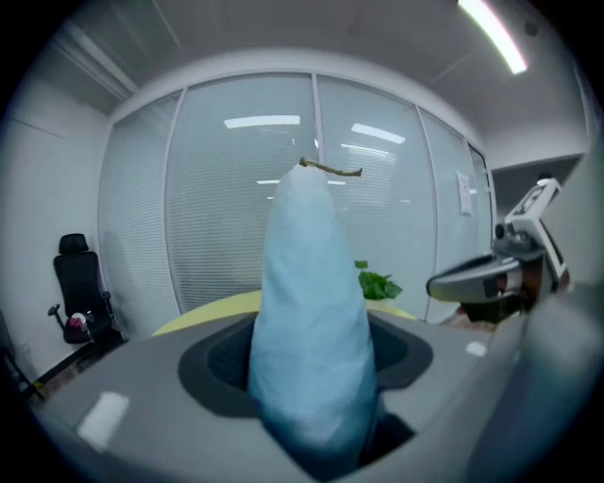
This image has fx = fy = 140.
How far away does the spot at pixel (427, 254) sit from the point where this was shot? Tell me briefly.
That's 1.028 metres.

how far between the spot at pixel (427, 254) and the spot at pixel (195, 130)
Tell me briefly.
That's roughly 2.091 metres.

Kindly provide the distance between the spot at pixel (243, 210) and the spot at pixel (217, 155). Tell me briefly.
My estimate is 0.428 metres.

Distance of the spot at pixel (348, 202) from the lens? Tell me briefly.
The camera is 0.899 metres from the spot at pixel (348, 202).

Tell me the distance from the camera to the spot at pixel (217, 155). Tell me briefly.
0.764 metres, roughly.

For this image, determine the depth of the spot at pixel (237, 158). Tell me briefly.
About 0.786 metres from the camera.

